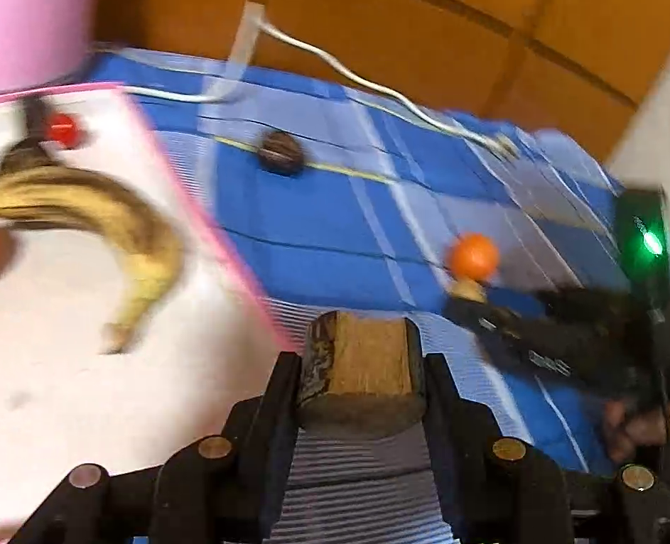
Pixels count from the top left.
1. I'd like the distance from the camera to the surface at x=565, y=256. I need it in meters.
0.417 meters
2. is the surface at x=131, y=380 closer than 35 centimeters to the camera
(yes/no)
yes
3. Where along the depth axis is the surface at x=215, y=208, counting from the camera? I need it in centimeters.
27.3 centimeters
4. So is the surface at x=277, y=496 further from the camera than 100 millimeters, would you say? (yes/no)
no
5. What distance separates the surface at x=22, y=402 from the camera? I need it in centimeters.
14.4 centimeters
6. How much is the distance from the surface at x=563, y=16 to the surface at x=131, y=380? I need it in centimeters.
72.5 centimeters
